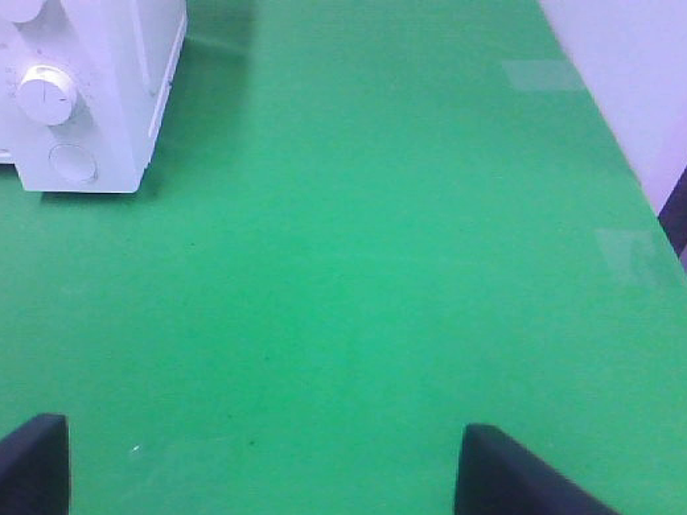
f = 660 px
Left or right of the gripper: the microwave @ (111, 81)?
left
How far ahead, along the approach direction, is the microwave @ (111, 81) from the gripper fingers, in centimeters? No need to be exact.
37
